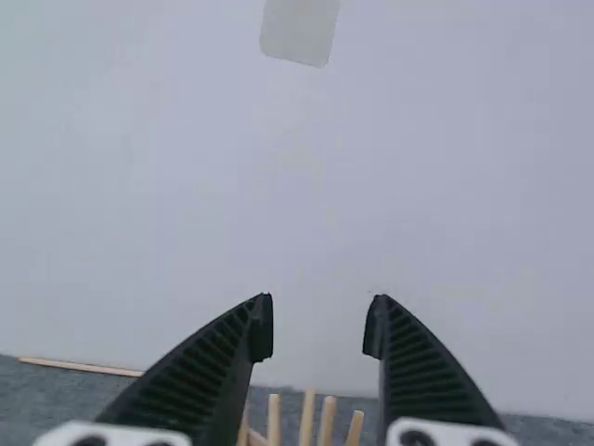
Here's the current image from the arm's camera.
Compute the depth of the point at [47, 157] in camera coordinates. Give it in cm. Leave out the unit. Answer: 38.8
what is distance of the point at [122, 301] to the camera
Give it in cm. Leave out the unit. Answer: 44.6
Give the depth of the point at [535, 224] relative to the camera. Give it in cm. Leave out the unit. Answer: 40.0
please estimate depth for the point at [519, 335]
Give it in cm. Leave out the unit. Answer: 44.7
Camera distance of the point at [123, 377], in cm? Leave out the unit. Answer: 43.7
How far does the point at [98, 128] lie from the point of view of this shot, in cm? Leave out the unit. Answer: 37.6
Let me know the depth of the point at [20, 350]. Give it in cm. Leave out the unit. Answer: 47.3
